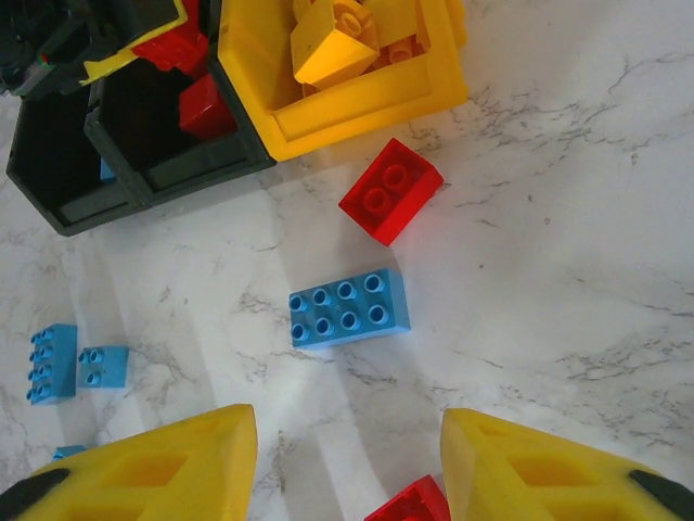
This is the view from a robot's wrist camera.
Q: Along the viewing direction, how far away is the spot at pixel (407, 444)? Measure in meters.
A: 0.211 m
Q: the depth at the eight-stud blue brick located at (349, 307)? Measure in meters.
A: 0.224 m
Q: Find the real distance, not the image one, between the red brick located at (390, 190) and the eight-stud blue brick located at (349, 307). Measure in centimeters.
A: 6.6 cm
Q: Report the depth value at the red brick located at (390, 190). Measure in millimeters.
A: 228 mm
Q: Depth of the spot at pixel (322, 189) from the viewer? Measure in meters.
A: 0.277 m
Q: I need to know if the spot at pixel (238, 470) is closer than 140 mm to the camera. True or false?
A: true
